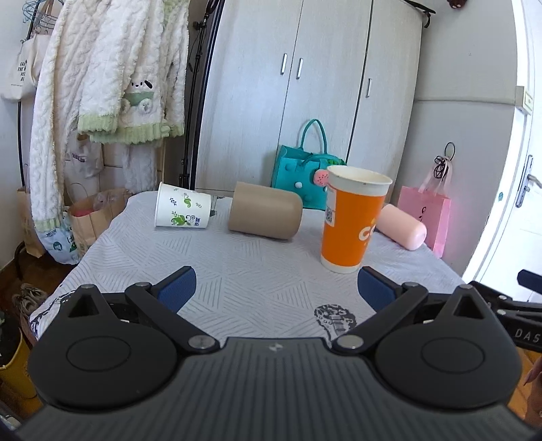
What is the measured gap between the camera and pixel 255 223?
0.36 metres

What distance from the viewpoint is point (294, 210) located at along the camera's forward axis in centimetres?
37.2

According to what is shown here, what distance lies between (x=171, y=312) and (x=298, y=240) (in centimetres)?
33.7

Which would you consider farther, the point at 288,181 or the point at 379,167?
the point at 379,167

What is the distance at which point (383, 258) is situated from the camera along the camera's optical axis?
0.39 meters

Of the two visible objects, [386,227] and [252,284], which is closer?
[252,284]

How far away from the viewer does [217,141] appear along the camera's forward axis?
3.356ft

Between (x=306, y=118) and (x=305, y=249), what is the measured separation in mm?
827

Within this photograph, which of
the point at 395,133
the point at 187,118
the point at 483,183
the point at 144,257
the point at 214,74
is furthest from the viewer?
the point at 395,133

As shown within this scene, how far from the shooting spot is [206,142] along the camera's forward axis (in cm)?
101.5

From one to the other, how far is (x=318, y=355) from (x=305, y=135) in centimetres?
109.5

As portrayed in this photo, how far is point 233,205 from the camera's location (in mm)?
348

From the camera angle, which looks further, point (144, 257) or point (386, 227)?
point (386, 227)

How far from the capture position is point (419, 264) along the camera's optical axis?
39.4cm

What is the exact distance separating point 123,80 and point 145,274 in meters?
0.56

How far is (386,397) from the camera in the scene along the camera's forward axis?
1.50 inches

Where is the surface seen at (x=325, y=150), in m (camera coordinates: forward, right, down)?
(1.089, 0.226, -0.262)

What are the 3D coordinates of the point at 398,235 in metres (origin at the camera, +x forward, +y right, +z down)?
(0.449, 0.242, 0.051)

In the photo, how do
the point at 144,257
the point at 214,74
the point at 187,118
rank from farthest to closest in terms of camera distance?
the point at 187,118 → the point at 214,74 → the point at 144,257

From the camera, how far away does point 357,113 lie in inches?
43.02

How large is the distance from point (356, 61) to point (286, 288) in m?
1.12

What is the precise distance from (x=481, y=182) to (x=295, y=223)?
2.757 ft

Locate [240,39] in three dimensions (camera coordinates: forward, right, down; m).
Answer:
(0.871, -0.140, -0.702)
